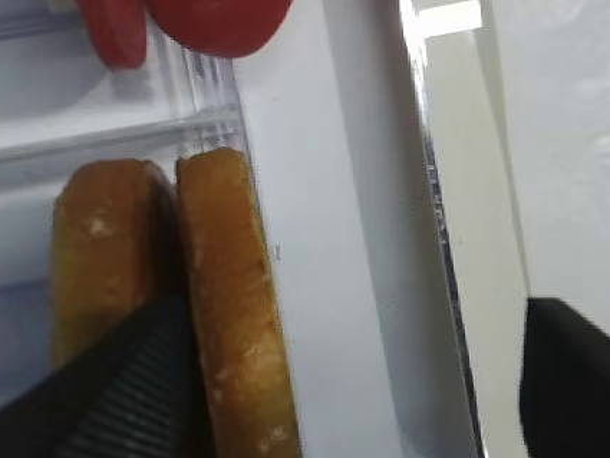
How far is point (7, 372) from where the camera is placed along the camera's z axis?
0.788 feet

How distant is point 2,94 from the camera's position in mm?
231

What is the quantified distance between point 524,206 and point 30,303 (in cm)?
16.8

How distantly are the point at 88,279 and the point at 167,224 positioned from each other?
0.095 ft

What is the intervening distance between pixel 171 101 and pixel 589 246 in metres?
0.153

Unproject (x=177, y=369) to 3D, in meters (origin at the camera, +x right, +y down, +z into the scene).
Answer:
(-0.020, 0.022, 0.116)

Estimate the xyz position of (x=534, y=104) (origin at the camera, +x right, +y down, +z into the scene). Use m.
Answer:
(0.080, -0.043, 0.237)

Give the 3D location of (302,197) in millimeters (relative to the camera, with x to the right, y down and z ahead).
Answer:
(-1, -11, 240)

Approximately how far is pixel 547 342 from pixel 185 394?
0.060 m

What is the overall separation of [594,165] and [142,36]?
0.157 m

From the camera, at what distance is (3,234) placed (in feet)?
0.772

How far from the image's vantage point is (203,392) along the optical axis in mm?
143

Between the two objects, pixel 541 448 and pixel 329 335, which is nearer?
pixel 541 448

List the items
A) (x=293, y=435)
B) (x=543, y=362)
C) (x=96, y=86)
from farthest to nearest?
(x=96, y=86) → (x=293, y=435) → (x=543, y=362)

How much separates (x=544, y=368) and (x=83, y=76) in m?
0.179

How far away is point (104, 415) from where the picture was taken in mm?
88

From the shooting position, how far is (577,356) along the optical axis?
0.094 metres

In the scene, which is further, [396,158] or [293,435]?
[396,158]

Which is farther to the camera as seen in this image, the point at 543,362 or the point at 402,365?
the point at 402,365

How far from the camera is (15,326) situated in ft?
0.783

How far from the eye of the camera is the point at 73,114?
0.233m

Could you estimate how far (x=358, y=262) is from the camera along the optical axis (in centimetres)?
24.3

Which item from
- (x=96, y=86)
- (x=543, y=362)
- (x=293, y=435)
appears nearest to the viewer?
(x=543, y=362)
